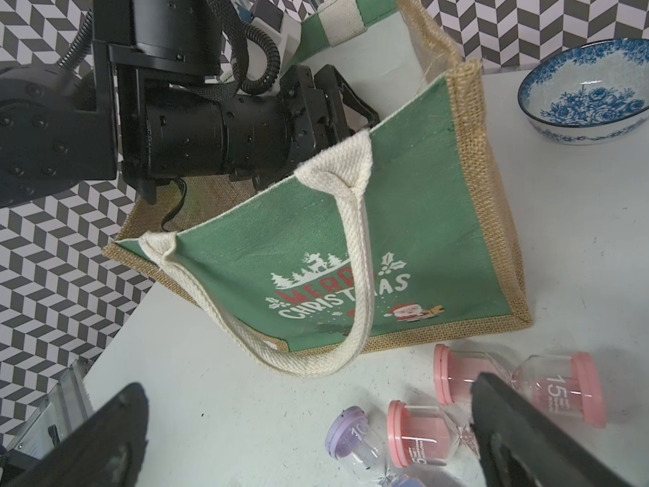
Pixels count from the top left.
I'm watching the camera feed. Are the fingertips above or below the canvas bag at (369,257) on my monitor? below
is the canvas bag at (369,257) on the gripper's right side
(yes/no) yes
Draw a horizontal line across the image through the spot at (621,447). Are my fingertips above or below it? above
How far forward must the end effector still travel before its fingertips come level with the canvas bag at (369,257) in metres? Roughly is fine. around 0.08 m
